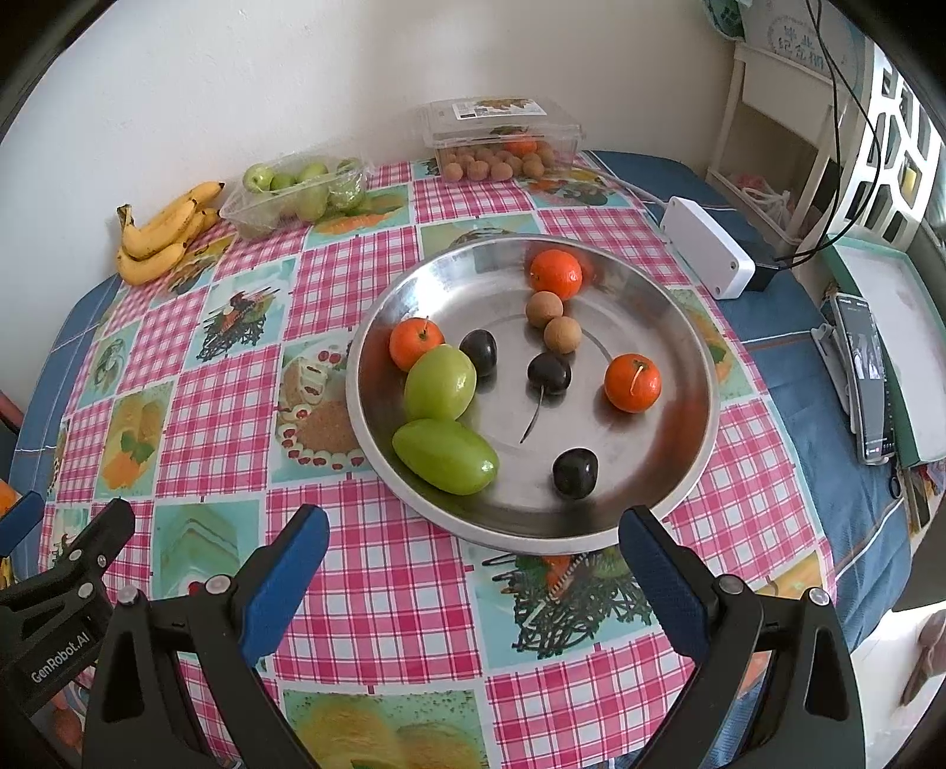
1. If the picture were rotated 270 degrees clockwise, would the green apple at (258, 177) appear below or above the oblong green fruit at (444, 452)?
Below.
2. If you pan a magnifier upward starting at the photo's bottom edge, which of the oblong green fruit at (444, 452) or the green apple does it pass over first?
The oblong green fruit.
3. At the same distance, could all of the oblong green fruit at (444, 452) be captured in a frame sized to just contain the steel bowl at (651, 455)?
Yes.
4. If a claw at its widest opening fit the oblong green fruit at (444, 452) with no room to spare, could it pick up the steel bowl at (651, 455)?
No.
5. Would the oblong green fruit at (444, 452) take up less of the picture if it were relocated to the green apple's position?
Yes.
6. To avoid crossing, the arm entering from the image's right edge should take which object, the green apple or the oblong green fruit at (444, 452)?
The oblong green fruit.
